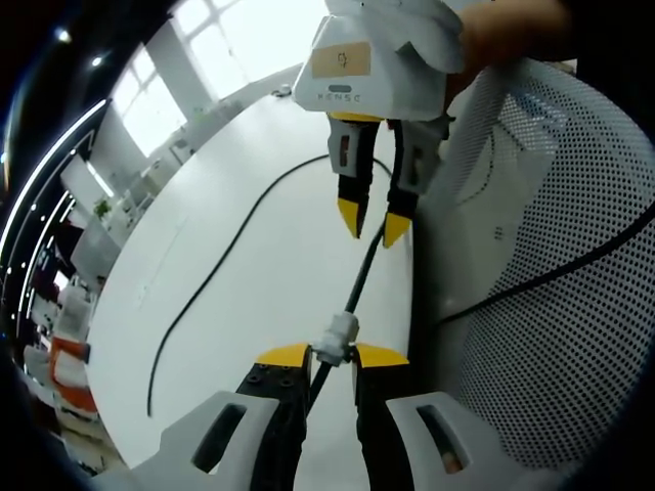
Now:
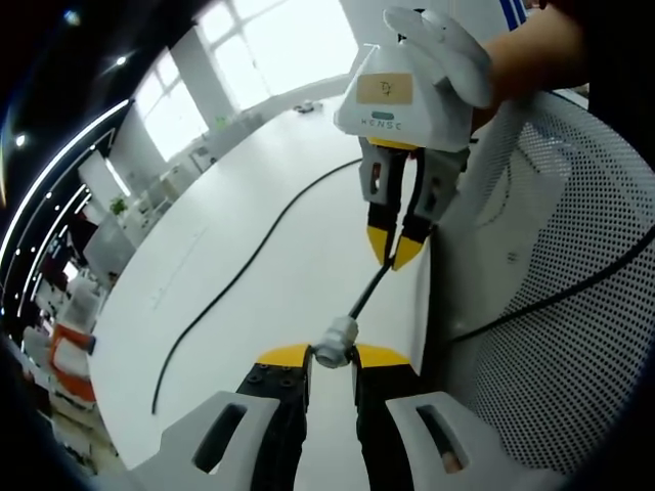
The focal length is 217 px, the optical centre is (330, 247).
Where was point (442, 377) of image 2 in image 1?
[431, 362]
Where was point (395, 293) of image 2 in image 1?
[377, 274]
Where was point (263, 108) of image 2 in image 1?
[241, 96]
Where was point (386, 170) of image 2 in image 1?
[355, 142]
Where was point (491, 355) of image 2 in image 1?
[481, 338]
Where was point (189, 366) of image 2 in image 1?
[178, 363]
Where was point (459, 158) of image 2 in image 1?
[438, 124]
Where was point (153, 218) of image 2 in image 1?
[136, 216]
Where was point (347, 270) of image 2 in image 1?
[326, 253]
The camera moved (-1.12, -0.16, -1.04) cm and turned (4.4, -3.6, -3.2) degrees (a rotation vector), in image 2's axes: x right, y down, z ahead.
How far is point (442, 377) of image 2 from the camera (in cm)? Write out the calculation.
In image 1: (431, 362)
Lens distortion: too large to triangulate
Depth ≈ 17.0 cm
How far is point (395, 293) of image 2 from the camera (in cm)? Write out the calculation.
In image 1: (377, 274)
Lens distortion: small
Corrected for the turn = (377, 274) rotated by (-4.4, 3.6, 3.2) degrees = (390, 295)
Shift in x = 390 - 395 = -5 px, too small to triangulate
Depth ≈ 25.2 cm
